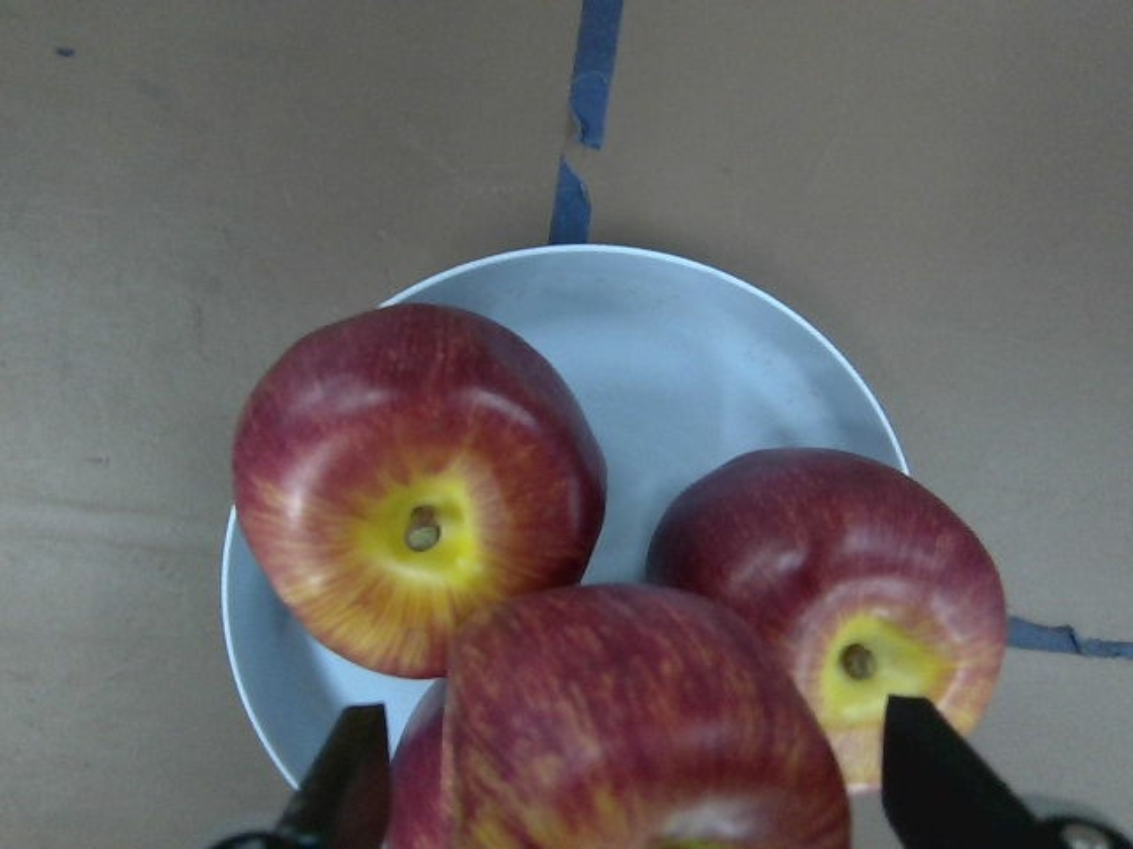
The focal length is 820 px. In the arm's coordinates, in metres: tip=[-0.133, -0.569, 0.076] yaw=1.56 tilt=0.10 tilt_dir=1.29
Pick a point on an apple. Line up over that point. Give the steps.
Apple: pixel (638, 710)
Going straight down, the gripper lands at: (588, 593)
Error right in the picture ≈ -0.005 m, after correcting for the viewing angle (in raw pixels, the point is right of the landing spot)
Error up in the picture ≈ 0.024 m, after correcting for the viewing angle (in raw pixels, the point is below the landing spot)
Picture right, in the arm's axes = (cos(yaw), sin(yaw)) = (cos(1.56), sin(1.56)) = (0.011, 1.000)
Picture up, in the arm's axes = (-sin(yaw), cos(yaw)) = (-1.000, 0.011)
Move = error right × picture right + error up × picture up = -0.005 × (0.011, 1.000) + 0.024 × (-1.000, 0.011) = (-0.024, -0.005) m
Goal = tip + move = (-0.133, -0.569) + (-0.024, -0.005) = (-0.157, -0.574) m
Length of the move = √((-0.024)² + (-0.005)²) = 0.025 m
Already lined up (within 0.02 m)? 0.025 ≥ 0.02, so no
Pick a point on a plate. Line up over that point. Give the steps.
Plate: pixel (691, 354)
Going straight down, the gripper lands at: (588, 593)
Error right in the picture ≈ 0.027 m
Error up in the picture ≈ 0.068 m
Picture right, in the arm's axes = (cos(yaw), sin(yaw)) = (cos(1.56), sin(1.56)) = (0.011, 1.000)
Picture up, in the arm's axes = (-sin(yaw), cos(yaw)) = (-1.000, 0.011)
Move = error right × picture right + error up × picture up = 0.027 × (0.011, 1.000) + 0.068 × (-1.000, 0.011) = (-0.068, 0.028) m
Goal = tip + move = (-0.133, -0.569) + (-0.068, 0.028) = (-0.201, -0.541) m
Length of the move = √((-0.068)² + 0.028²) = 0.074 m
Already lined up (within 0.02 m)? 0.074 ≥ 0.02, so no
